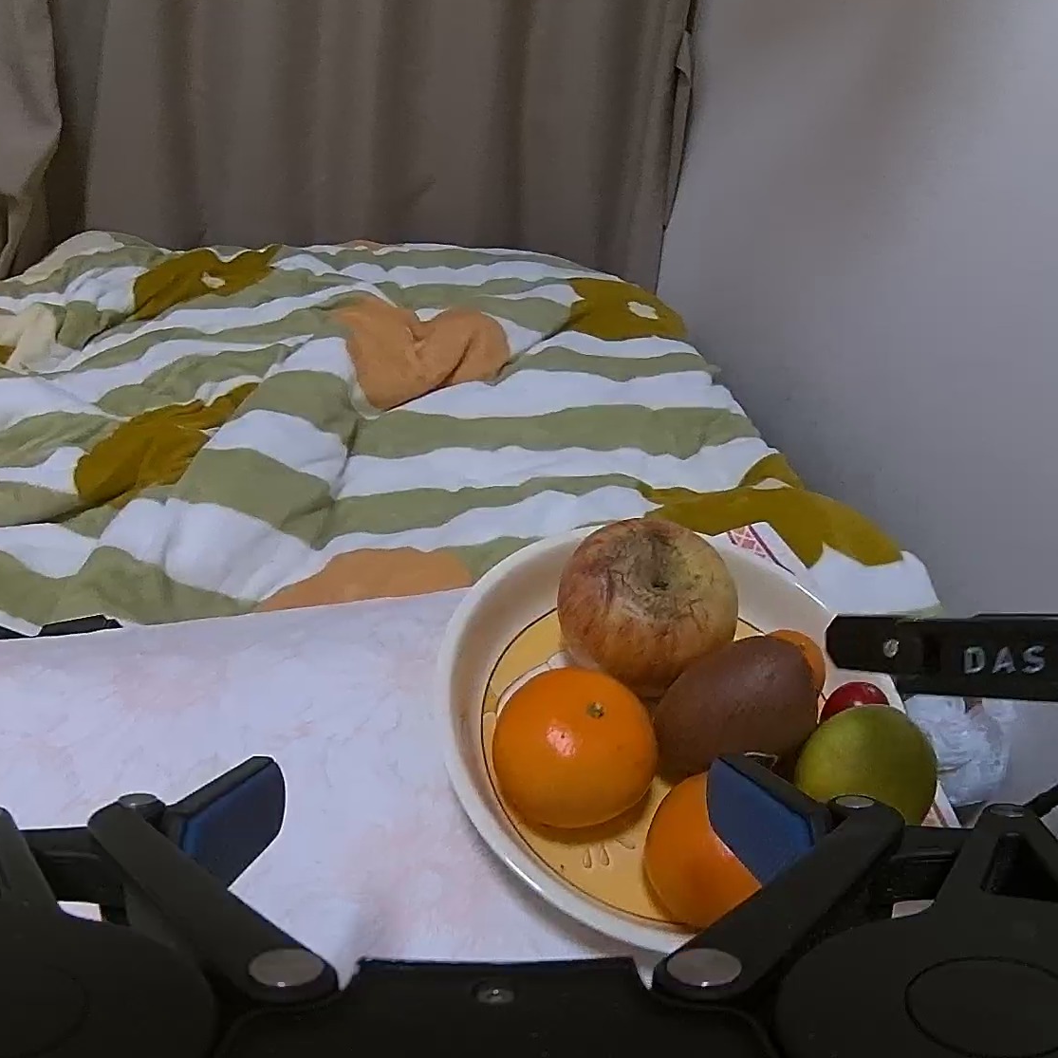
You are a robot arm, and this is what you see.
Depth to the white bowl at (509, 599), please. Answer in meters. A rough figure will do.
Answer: About 0.30 m.
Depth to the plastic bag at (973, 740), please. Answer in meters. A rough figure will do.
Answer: About 0.64 m.
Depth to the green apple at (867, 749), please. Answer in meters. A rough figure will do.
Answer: About 0.22 m.
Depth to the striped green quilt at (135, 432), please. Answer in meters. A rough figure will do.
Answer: About 0.65 m.
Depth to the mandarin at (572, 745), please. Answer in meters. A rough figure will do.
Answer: About 0.23 m.
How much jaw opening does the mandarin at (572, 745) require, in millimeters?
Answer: About 57 mm.
